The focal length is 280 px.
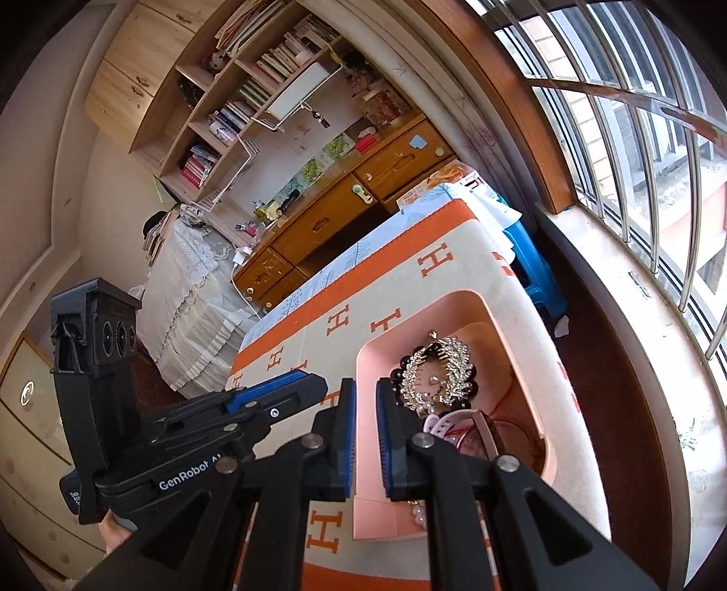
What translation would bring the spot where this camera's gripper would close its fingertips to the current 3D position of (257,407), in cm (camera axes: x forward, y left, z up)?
(0.0, 5.6, -1.2)

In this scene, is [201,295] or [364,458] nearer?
[364,458]

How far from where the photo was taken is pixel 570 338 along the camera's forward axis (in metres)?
0.720

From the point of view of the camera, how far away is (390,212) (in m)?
1.020

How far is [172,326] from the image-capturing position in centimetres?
160.1

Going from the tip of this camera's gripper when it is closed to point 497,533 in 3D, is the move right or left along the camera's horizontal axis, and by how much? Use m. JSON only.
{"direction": "right", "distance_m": 0.032}

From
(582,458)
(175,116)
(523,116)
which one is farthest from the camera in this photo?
(175,116)

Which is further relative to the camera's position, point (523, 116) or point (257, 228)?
point (257, 228)

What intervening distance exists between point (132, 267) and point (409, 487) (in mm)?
2766

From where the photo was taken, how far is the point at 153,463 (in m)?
0.080

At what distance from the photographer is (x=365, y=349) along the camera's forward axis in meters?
0.265

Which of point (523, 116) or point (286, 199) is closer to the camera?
point (523, 116)

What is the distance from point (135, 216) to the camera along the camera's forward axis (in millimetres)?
1492

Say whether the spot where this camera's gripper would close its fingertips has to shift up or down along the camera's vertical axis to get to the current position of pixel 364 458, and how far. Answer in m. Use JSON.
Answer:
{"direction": "down", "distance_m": 0.073}

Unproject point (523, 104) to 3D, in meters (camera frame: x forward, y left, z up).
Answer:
(0.458, -0.396, 0.520)

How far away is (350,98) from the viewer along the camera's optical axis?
3.606 feet

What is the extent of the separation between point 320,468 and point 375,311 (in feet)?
0.999

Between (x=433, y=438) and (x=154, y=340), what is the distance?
8.335 ft

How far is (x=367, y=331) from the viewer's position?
35.7 centimetres

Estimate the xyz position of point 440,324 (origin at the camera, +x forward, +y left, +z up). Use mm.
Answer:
(246, -69, -10)

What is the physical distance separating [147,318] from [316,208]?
1.819 m

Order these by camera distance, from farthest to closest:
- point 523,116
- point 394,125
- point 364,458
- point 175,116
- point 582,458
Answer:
point 175,116, point 394,125, point 523,116, point 364,458, point 582,458

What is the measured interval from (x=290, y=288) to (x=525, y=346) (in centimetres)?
125.0

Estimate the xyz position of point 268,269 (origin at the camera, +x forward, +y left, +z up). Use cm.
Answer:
(124.5, 45.4, 20.4)

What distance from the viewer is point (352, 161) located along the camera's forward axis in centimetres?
95.1

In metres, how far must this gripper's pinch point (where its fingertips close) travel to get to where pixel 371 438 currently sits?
0.101

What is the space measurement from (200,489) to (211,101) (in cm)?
154.5
